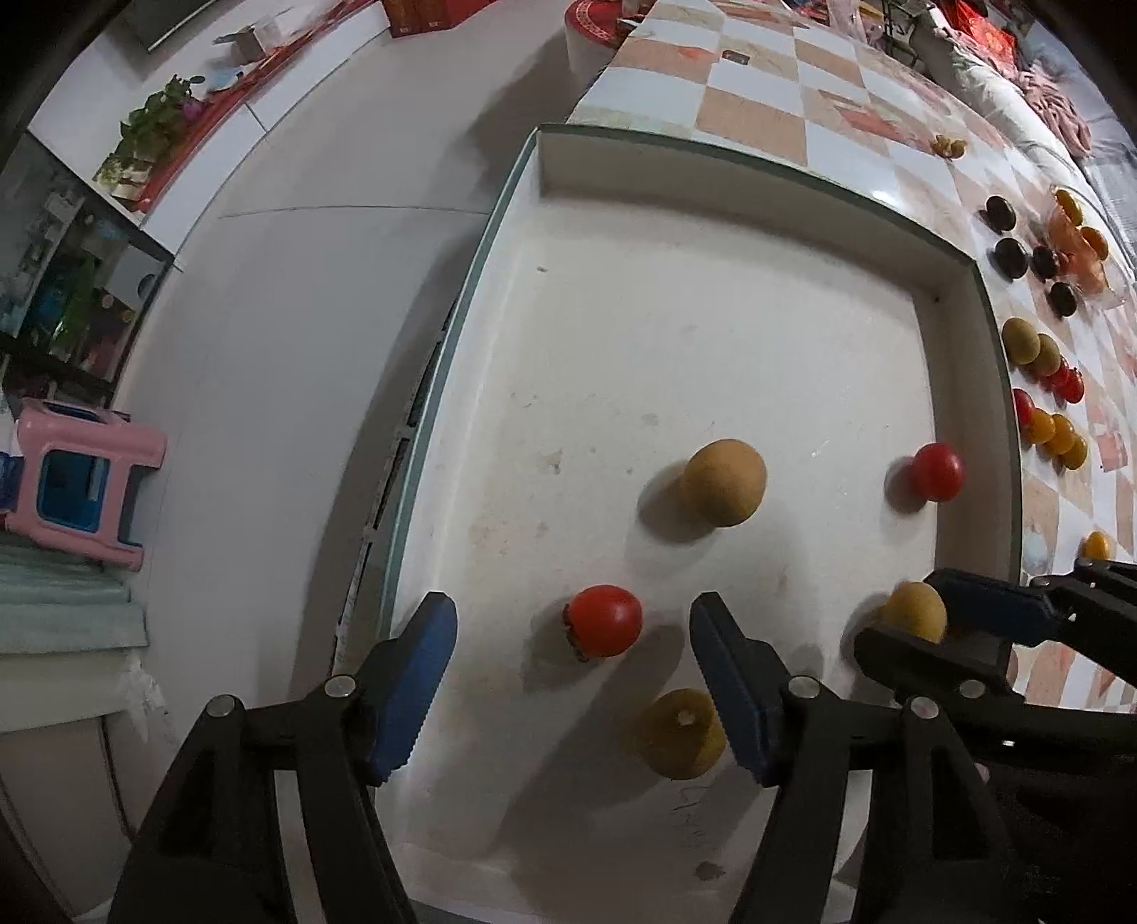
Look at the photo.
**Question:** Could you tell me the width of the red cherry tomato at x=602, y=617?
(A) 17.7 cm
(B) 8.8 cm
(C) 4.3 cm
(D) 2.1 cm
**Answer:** (D) 2.1 cm

